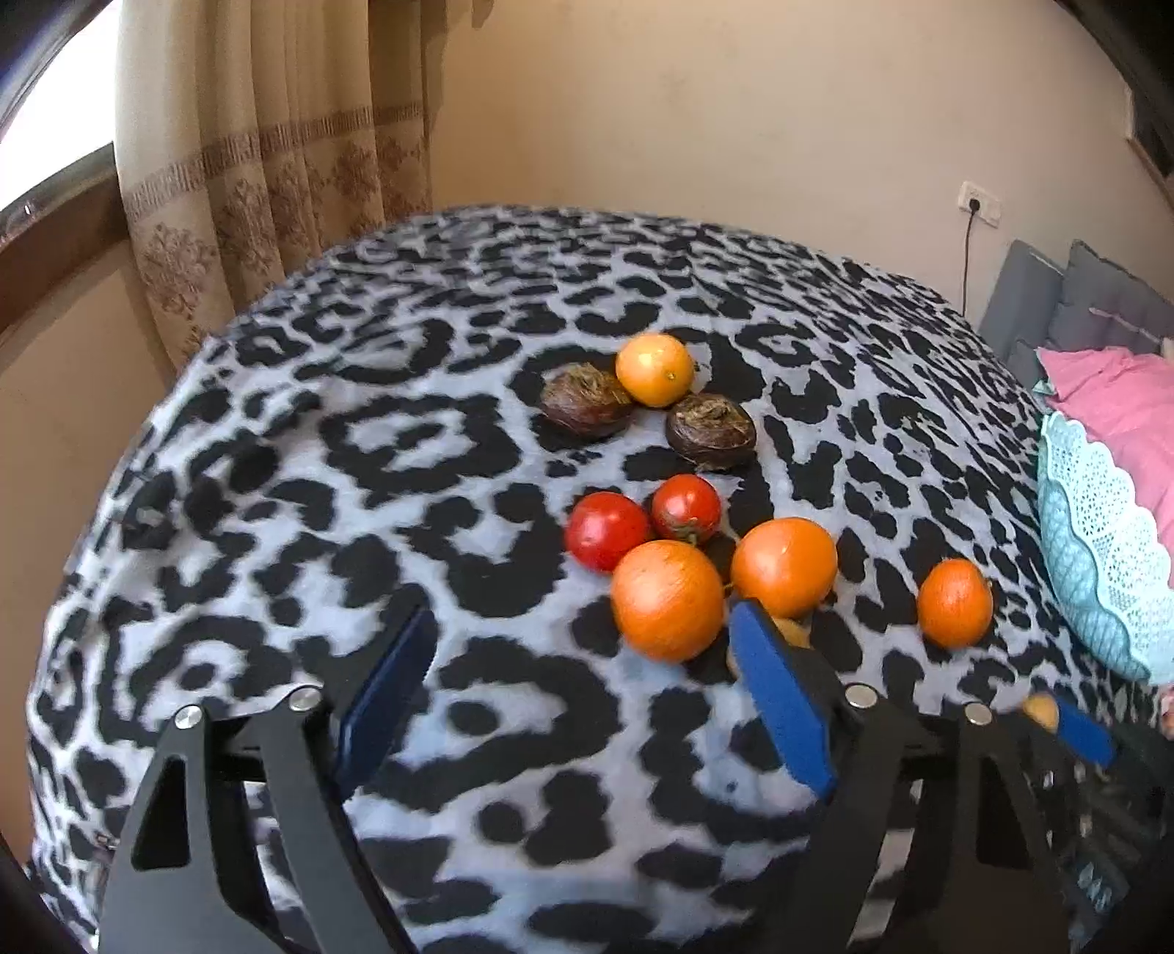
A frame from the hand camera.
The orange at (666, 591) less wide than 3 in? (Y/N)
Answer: Y
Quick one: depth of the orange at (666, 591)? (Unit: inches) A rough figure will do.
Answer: The orange at (666, 591) sits about 5 in away.
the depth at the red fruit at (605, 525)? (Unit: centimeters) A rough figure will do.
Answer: About 15 cm.
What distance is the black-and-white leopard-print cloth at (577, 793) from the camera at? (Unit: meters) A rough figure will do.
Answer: That's 0.11 m.
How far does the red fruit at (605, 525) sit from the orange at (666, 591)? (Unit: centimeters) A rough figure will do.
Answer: approx 4 cm
